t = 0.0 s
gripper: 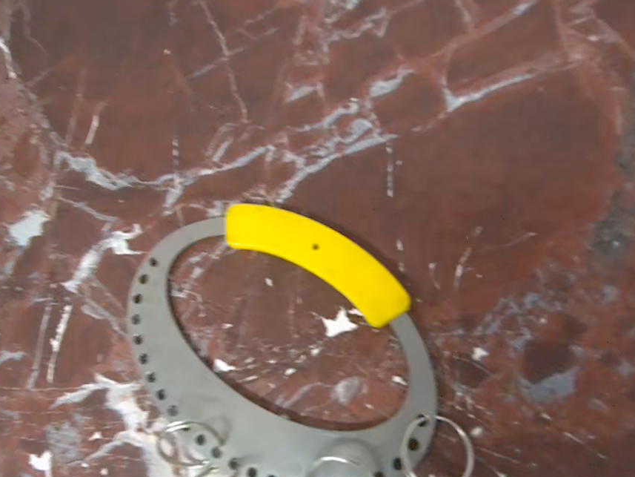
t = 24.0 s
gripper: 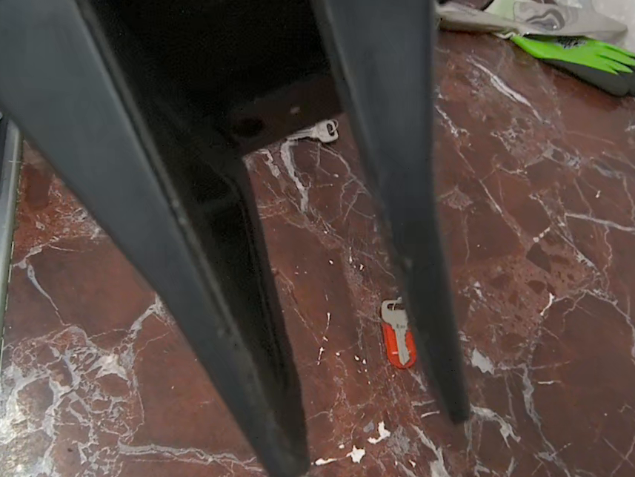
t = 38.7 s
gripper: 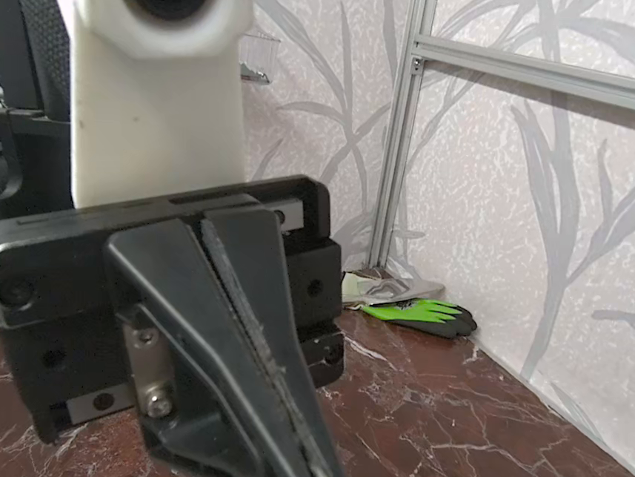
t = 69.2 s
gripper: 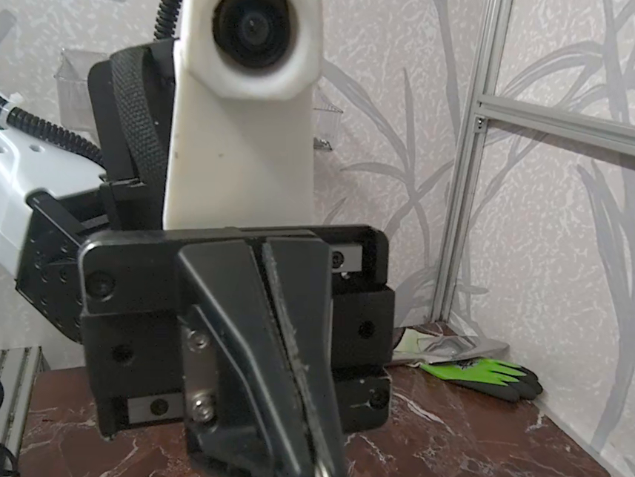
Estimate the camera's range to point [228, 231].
16.0 cm.

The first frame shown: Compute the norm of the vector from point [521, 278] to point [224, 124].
13.6 cm.

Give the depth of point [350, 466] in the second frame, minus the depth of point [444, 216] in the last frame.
-65.2 cm.

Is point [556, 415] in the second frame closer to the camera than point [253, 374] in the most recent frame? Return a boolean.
False

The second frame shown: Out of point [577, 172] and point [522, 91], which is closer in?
Point [577, 172].

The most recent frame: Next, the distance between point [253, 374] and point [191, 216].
7.1 cm.

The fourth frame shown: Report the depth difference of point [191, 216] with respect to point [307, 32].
2.9 cm.

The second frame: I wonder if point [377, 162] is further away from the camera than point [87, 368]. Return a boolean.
False

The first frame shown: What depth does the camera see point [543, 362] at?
16.3 cm.

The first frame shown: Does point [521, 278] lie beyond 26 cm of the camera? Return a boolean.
False

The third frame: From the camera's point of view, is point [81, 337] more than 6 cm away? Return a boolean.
True

